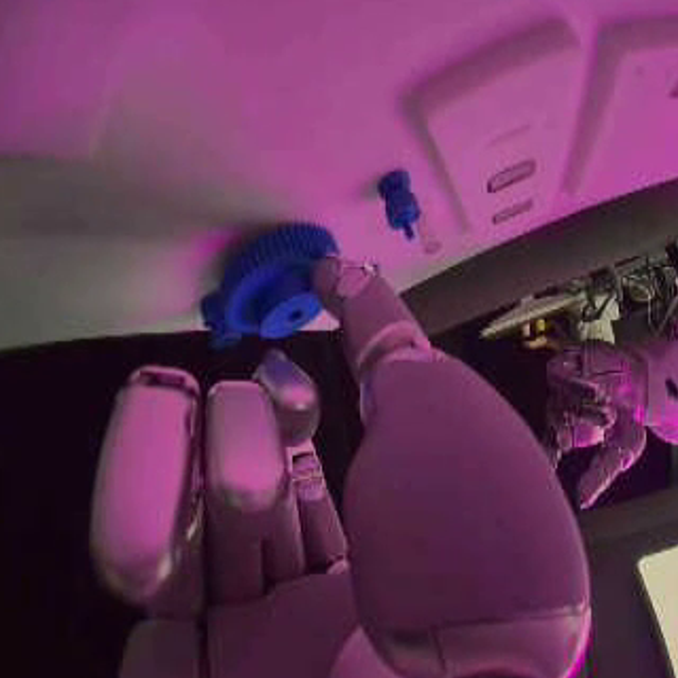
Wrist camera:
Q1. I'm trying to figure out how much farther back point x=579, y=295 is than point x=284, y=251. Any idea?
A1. Looks like 43 in.

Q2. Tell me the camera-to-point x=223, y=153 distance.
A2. It's 3 in away.

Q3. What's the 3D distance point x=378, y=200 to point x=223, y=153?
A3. Just about 3 in.

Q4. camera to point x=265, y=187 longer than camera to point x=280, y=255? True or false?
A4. False

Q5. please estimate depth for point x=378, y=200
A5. 5 in.

